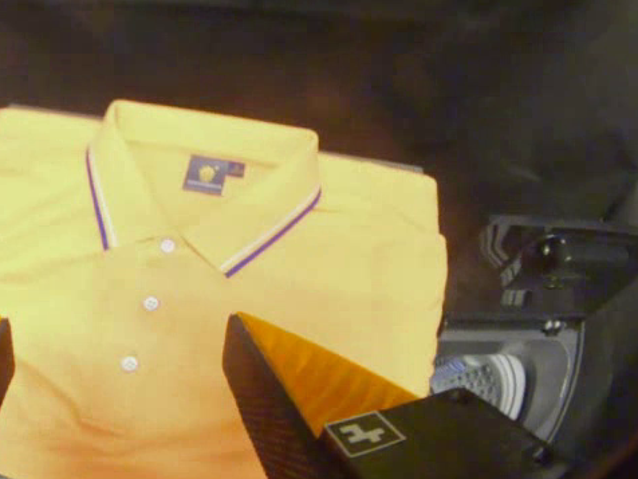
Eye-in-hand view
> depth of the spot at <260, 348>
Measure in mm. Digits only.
137
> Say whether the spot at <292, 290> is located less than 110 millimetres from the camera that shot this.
No.
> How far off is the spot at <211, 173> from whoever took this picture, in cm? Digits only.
25.1
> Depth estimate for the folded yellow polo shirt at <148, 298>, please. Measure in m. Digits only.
0.220
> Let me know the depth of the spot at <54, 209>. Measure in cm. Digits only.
23.2
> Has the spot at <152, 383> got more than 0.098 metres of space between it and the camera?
Yes.
